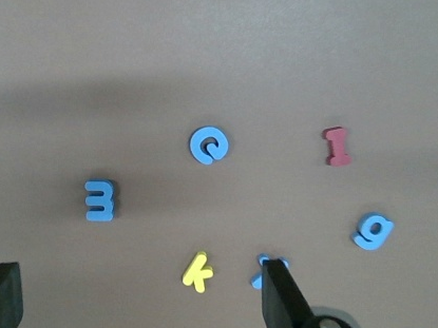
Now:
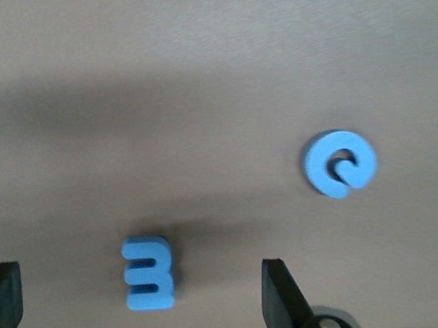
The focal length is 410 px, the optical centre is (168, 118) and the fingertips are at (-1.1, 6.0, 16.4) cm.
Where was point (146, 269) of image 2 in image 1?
[98, 197]
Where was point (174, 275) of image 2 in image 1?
[114, 202]
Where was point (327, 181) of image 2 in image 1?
[201, 154]
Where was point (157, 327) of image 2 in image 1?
[104, 232]
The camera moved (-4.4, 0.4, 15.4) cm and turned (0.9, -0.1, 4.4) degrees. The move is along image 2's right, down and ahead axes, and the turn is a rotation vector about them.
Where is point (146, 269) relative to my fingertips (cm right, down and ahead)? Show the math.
Same point in image 1: (98, 197)
Lens distortion: small
With the camera's turn undone = (98, 197) rotated by (-0.9, 0.1, -4.4) degrees = (105, 209)
Parallax in y = 209 − 269 = -60 px
Pixels from centre = 209 − 118 = 91 px
Depth = (focal length × move down − pixels from centre × move ahead) ÷ parallax = (410 × 0.4 − 91 × 15.4) ÷ (-60) = (164 − 1401.4) ÷ (-60) = -1237.4 ÷ (-60) = 20.6 cm
Right of the camera = (x − centre x) × depth ÷ focal length = (146 − 168) × 20.6 ÷ 410 = -1.1 cm
Down from the camera = (y − centre y) × depth ÷ focal length = (269 − 118) × 20.6 ÷ 410 = 7.6 cm
Offset = (right, down, depth) − fingertips = (-1.1, 7.6, 20.6) − (-1.1, 6.0, 16.4) = (0.0, 1.6, 4.2) cm
Would the fingertips close on that exact spot? no
